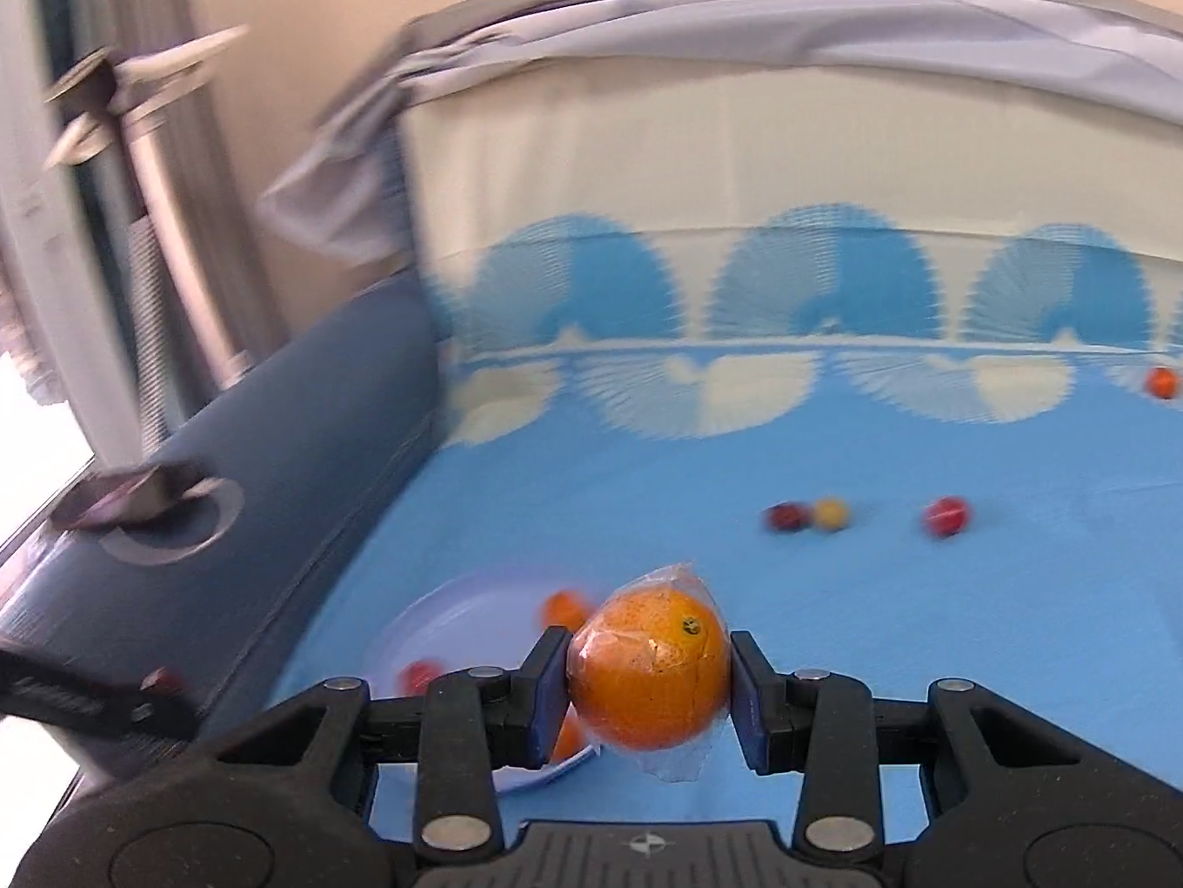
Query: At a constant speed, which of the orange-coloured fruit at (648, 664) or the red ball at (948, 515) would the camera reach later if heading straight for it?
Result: the red ball
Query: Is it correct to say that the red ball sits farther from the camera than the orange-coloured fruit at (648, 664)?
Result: yes
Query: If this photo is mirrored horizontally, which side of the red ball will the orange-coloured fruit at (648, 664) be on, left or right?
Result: right
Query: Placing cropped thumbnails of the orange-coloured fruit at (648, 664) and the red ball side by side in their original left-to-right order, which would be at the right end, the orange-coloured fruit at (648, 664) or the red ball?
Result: the red ball
